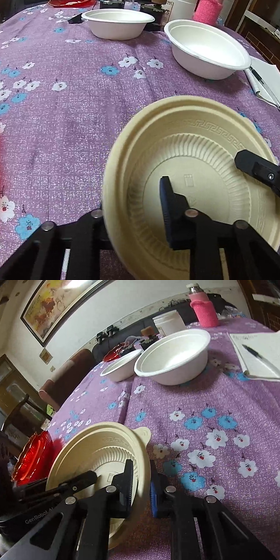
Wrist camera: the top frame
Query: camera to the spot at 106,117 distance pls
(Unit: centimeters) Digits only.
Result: 16.5
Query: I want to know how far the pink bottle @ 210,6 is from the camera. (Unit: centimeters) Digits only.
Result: 36.6
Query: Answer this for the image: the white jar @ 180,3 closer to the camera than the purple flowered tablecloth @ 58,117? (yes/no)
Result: no
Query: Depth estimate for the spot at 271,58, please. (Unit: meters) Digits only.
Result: 0.750
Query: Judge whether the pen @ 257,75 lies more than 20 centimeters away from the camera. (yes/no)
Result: yes
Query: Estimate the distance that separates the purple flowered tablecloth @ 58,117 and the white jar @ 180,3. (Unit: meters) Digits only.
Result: 0.369
